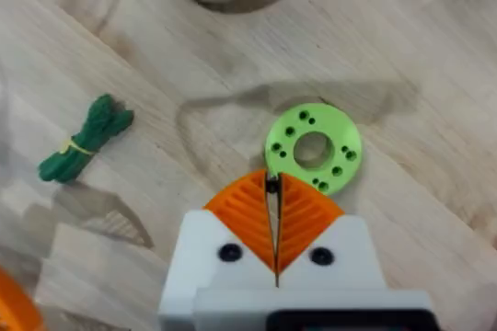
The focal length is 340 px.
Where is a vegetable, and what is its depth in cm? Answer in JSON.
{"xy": [86, 138], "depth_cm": 30.3}
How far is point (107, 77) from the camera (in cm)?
31.4
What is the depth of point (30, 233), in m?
0.34
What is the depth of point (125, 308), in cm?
35.6
